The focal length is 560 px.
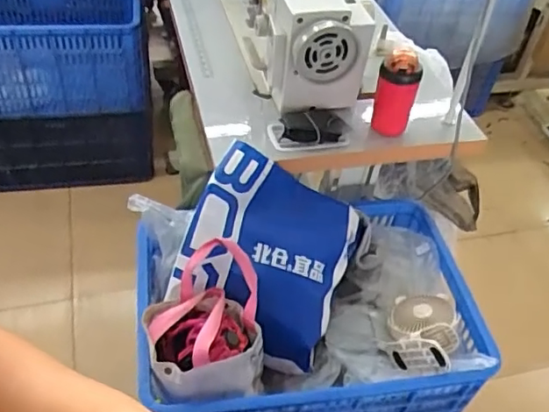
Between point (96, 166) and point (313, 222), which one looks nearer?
point (313, 222)

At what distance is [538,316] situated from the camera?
182.3 cm

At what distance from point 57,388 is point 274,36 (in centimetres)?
81.9

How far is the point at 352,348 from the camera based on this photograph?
986 millimetres

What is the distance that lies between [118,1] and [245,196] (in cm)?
106.8

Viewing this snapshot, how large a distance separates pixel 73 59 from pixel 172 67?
0.657 meters

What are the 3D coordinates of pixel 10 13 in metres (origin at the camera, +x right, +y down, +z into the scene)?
(-0.839, -0.613, 1.793)

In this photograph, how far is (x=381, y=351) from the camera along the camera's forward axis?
0.977 meters

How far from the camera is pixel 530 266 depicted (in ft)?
6.273

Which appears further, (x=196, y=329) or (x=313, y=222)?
(x=313, y=222)

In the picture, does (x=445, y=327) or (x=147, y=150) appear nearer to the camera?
(x=445, y=327)

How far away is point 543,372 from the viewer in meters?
1.568

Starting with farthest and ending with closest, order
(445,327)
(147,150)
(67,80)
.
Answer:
(147,150)
(67,80)
(445,327)

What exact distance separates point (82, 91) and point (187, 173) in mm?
810

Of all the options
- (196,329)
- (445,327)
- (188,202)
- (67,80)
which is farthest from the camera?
(67,80)

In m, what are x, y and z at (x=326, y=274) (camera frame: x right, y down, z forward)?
(0.089, 0.118, 0.963)

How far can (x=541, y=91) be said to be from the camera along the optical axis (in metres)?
2.442

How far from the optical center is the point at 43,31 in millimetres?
1529

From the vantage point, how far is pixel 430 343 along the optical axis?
914 millimetres

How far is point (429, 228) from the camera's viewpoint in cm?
114.1

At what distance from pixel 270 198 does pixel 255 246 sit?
97 millimetres

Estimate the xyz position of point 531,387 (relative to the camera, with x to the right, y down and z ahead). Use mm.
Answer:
(705, 498, 1549)

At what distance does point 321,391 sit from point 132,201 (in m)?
0.442
